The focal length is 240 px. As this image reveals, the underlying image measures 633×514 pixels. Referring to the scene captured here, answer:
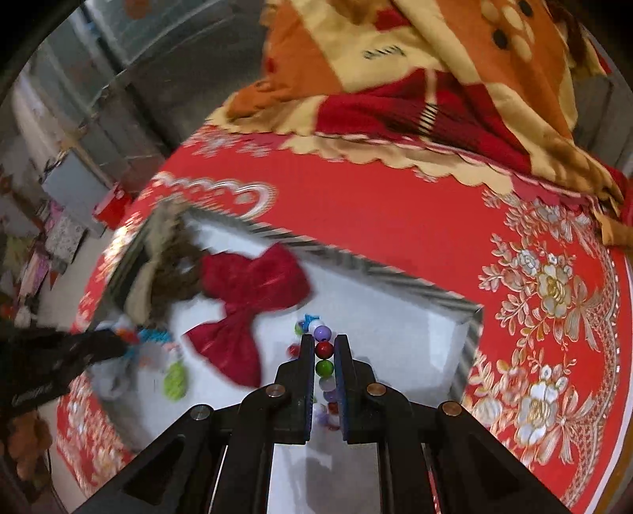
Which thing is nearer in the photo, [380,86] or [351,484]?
[351,484]

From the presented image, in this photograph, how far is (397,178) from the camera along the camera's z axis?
0.221m

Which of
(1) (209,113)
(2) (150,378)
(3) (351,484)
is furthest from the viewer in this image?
(1) (209,113)

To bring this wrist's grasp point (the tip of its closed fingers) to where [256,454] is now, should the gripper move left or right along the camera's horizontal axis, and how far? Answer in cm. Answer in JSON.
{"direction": "left", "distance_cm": 1.7}

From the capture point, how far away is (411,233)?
0.636 ft

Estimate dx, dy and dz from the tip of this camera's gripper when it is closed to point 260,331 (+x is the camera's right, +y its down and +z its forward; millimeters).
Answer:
(-45, 2, 50)

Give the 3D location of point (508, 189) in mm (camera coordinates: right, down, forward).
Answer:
(203, -98, 189)

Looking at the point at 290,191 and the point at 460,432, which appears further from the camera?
the point at 290,191

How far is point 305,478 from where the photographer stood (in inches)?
5.04

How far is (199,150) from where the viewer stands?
33.3 cm

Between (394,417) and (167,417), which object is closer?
(394,417)

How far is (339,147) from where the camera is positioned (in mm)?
252

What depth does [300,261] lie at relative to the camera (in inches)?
7.58

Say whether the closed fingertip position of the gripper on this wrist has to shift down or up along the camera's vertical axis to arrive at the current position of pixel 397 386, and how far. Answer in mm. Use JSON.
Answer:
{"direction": "down", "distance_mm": 33}

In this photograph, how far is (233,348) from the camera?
0.533 feet

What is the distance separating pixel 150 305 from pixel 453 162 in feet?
1.084

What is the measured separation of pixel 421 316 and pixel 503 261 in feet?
0.315

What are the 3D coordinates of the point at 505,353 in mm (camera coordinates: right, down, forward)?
(139, 54, 137)

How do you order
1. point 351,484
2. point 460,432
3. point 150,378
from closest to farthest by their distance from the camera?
point 460,432 → point 351,484 → point 150,378

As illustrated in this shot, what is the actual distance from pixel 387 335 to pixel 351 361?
7.1cm

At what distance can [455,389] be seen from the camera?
0.374 ft

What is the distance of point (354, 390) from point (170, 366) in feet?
0.599

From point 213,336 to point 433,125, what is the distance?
307mm

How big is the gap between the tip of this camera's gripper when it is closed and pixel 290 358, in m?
0.045

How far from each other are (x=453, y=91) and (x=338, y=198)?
23.3 cm

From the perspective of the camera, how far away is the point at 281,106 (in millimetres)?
287

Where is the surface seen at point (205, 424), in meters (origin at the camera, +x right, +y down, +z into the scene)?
(-0.035, 0.044, 0.060)
